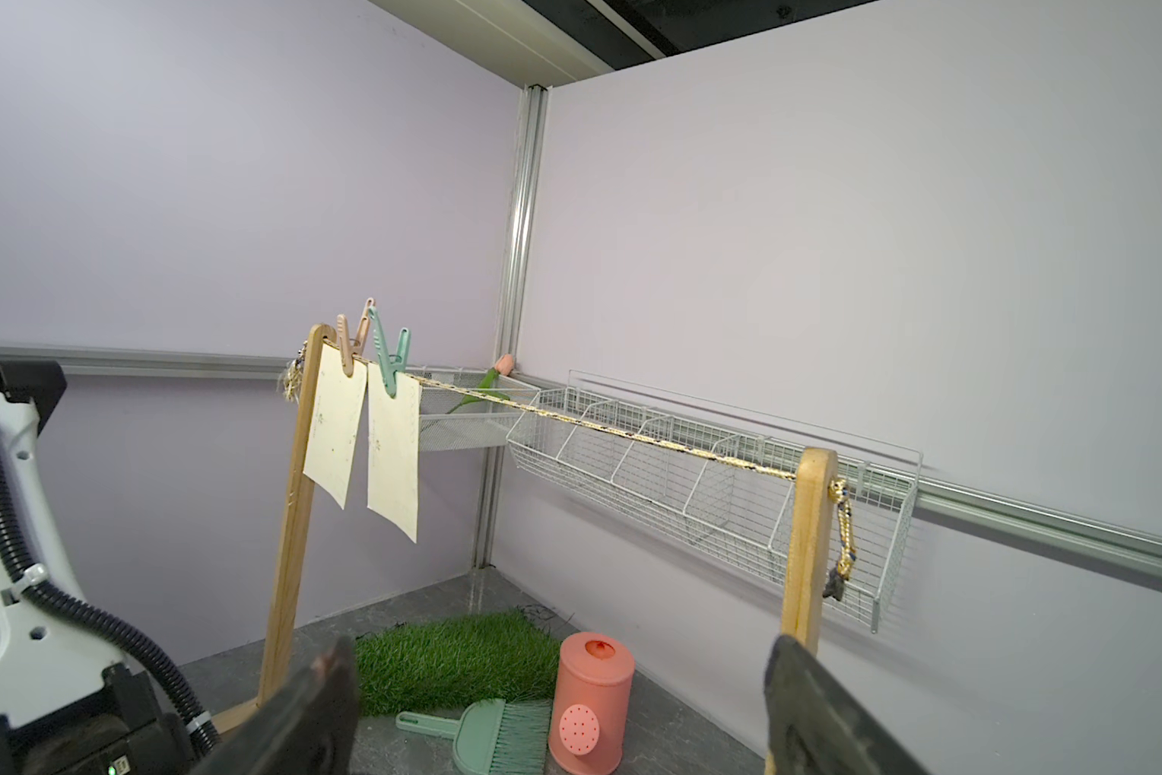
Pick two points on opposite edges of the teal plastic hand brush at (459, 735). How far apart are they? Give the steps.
True size ~ 18.6 cm
Edges: (400, 728), (547, 747)
Apparent size = sqrt((547 - 400)**2 + (747 - 728)**2) = 148 px
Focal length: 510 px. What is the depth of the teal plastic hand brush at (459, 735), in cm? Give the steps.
Depth = focal length * true size / apparent size = 510 * 18.6 / 148 = 64.1 cm
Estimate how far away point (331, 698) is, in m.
0.084
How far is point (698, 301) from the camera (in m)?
0.789
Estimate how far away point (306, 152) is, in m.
0.777
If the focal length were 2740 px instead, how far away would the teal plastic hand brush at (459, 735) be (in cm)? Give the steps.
Depth = focal length * true size / apparent size = 2740 * 18.6 / 148 = 344.4 cm
